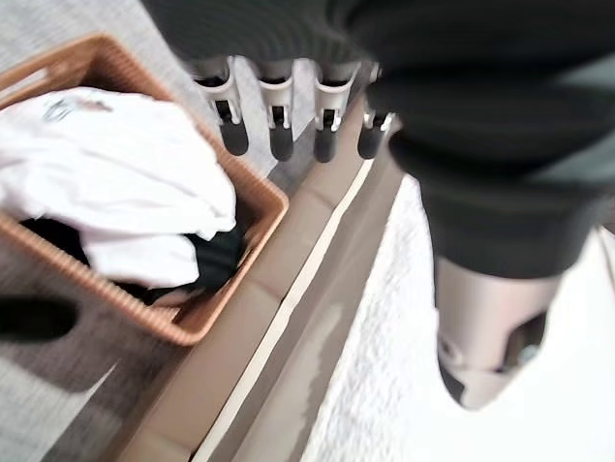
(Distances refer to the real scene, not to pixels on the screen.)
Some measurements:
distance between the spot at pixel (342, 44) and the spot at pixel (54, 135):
52 centimetres
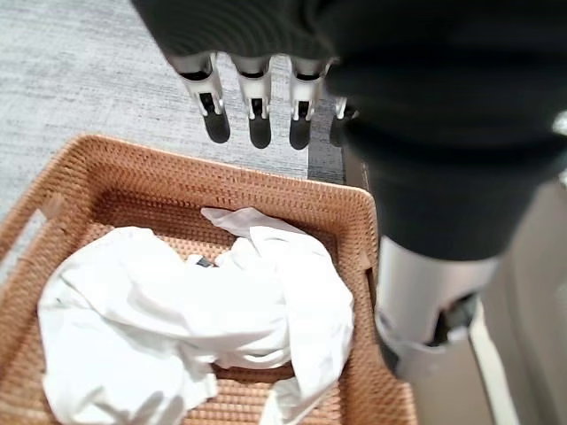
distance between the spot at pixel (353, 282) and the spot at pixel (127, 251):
29 centimetres
